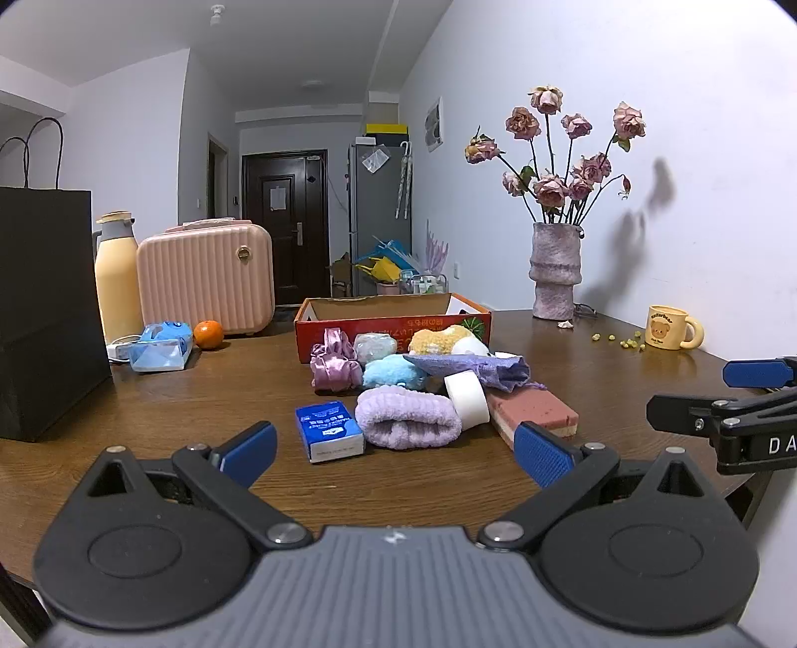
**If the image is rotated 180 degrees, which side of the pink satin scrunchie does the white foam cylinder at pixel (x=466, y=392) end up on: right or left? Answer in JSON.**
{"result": "left"}

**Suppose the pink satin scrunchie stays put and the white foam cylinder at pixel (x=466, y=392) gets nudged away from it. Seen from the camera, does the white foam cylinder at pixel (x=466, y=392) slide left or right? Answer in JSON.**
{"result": "right"}

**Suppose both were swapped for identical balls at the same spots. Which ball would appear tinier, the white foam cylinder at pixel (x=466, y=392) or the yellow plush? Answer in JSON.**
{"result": "the yellow plush"}

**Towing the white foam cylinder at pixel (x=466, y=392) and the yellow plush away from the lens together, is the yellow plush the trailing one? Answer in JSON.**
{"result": "no"}

